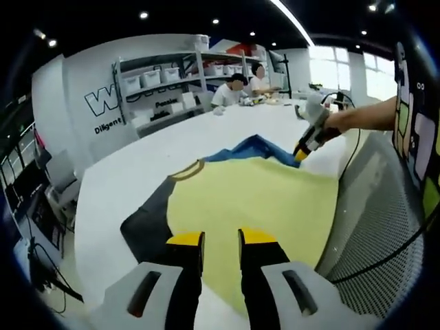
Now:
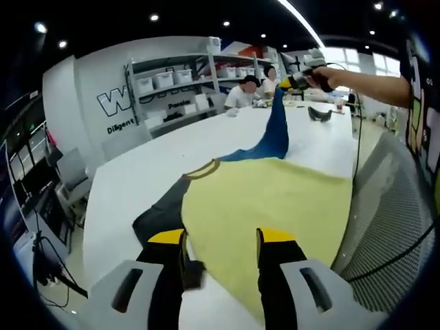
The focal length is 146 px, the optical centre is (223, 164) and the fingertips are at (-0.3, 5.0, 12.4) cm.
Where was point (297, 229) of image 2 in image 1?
[280, 229]
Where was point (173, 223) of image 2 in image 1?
[160, 225]
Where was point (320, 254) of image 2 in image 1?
[304, 255]
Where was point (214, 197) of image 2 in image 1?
[198, 199]
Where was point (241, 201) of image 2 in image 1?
[225, 202]
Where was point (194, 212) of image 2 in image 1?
[180, 213]
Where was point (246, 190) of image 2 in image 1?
[230, 191]
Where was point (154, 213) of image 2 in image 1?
[142, 215]
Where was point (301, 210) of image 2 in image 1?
[285, 210]
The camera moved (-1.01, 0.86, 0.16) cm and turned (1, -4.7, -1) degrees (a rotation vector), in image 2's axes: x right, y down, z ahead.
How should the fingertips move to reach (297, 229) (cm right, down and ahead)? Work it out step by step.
Same point in image 1: (280, 229)
Lens distortion: too large to triangulate
Estimated depth ≈ 21.4 cm
Right of the camera ≈ 13.0 cm
Down from the camera ≈ 11.3 cm
From the fingertips = (right, down, depth) - fingertips = (13.0, 11.3, 21.4) - (-0.3, 5.0, 12.4) = (13.3, 6.3, 9.0) cm
Is that point where the fingertips would close? no
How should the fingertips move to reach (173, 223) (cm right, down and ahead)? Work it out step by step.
Same point in image 1: (160, 225)
Lens distortion: too large to triangulate
Estimated depth ≈ 27.1 cm
Right of the camera ≈ -10.2 cm
Down from the camera ≈ 11.9 cm
From the fingertips = (right, down, depth) - fingertips = (-10.2, 11.9, 27.1) - (-0.3, 5.0, 12.4) = (-9.9, 6.9, 14.7) cm
Is that point where the fingertips would close? no
